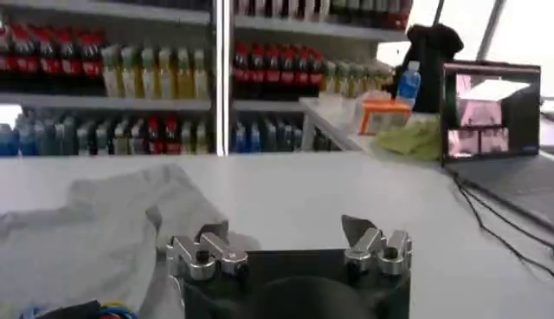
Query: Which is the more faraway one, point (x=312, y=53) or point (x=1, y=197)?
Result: Between point (x=312, y=53) and point (x=1, y=197), the greater distance from the camera belongs to point (x=312, y=53).
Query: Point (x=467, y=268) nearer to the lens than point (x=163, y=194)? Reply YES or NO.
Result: YES.
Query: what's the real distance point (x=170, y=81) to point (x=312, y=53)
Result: distance from point (x=170, y=81) to point (x=312, y=53) is roughly 69.4 centimetres
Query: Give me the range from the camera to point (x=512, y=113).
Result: Seen from the camera, point (x=512, y=113) lies at a depth of 73.0 centimetres.
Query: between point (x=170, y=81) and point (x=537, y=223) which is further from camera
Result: Seen from the camera, of point (x=170, y=81) and point (x=537, y=223) the further one is point (x=170, y=81).
